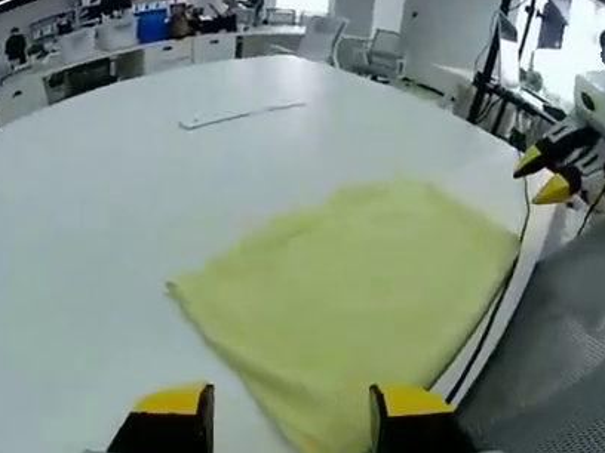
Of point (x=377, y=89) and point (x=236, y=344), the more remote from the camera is point (x=377, y=89).
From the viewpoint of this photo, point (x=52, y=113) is 652 mm away.
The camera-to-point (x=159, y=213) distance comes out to 338 mm.
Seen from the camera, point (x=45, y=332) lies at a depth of 198 mm.
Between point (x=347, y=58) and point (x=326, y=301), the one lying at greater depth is point (x=347, y=58).
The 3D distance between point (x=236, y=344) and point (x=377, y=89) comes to 918 mm.
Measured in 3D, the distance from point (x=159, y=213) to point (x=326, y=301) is 217 mm.
